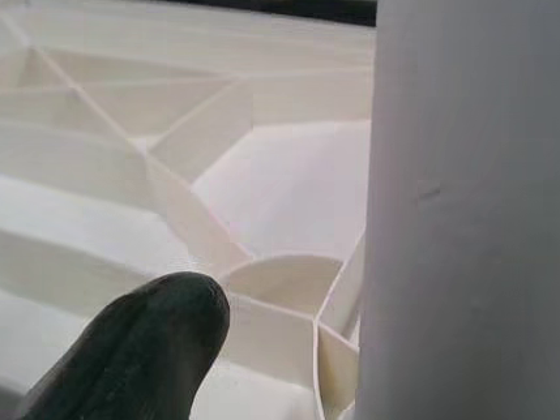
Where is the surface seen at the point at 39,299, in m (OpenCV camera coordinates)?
(-0.079, 0.030, 0.182)

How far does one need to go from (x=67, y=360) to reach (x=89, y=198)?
0.563ft

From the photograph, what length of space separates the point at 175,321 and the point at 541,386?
0.162ft

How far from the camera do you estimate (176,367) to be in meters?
0.074

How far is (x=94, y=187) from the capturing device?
0.231 metres

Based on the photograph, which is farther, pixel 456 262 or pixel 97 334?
pixel 97 334

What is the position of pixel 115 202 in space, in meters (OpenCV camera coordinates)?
(-0.068, -0.003, 0.227)

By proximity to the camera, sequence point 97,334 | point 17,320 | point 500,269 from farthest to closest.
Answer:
1. point 17,320
2. point 97,334
3. point 500,269

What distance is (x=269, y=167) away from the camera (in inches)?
9.85

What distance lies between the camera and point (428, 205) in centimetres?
5.0

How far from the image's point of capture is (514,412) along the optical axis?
0.055 meters

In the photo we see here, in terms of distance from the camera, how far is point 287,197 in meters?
0.228

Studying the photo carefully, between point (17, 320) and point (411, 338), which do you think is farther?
point (17, 320)

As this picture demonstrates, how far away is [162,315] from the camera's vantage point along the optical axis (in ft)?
0.251

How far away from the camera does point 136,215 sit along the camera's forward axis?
8.65 inches

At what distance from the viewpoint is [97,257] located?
0.171 meters

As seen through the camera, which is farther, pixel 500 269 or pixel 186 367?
pixel 186 367

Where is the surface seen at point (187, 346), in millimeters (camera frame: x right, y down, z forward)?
(-13, 20, 78)

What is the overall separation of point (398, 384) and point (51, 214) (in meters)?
0.192

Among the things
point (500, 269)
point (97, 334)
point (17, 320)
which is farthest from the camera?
point (17, 320)

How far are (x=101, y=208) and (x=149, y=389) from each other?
0.170 m

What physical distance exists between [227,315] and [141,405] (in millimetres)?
34

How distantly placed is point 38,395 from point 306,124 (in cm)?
23.5
